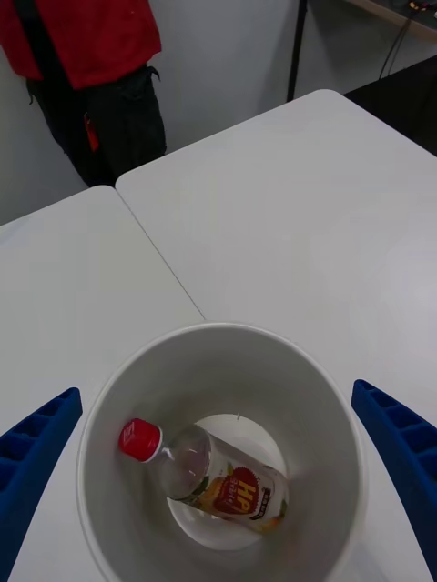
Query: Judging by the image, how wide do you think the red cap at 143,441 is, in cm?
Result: 3.6 cm.
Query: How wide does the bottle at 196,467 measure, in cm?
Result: 6.3 cm.
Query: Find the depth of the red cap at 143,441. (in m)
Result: 0.306 m.
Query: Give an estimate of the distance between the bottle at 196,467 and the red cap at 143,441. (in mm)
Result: 50 mm.
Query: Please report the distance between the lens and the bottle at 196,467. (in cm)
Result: 30.1 cm.
